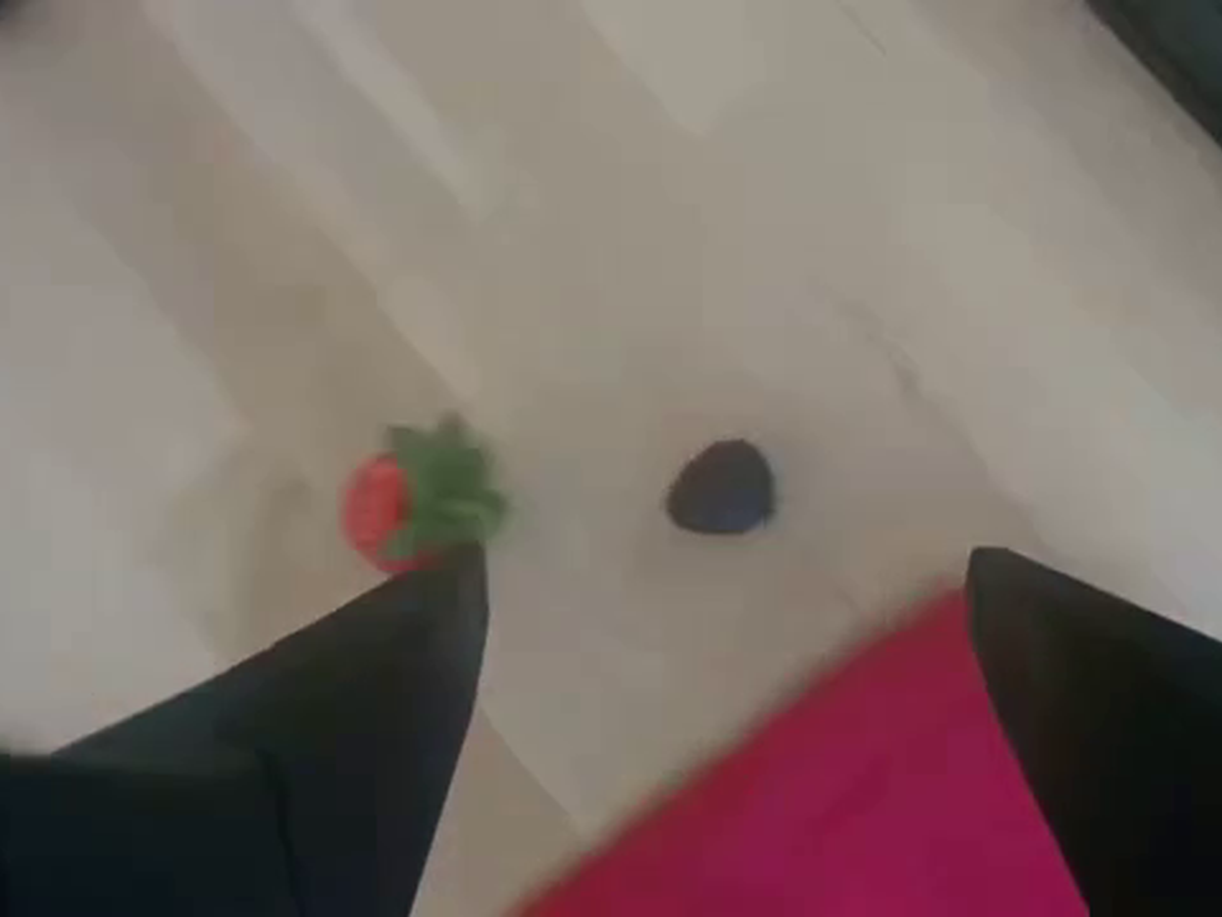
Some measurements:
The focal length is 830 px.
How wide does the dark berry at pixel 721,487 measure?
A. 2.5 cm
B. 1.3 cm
A
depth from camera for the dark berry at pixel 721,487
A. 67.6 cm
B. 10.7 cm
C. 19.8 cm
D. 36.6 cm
C
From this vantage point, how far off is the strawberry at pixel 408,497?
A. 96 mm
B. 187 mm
B
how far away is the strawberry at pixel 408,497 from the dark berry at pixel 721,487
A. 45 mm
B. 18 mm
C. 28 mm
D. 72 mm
D
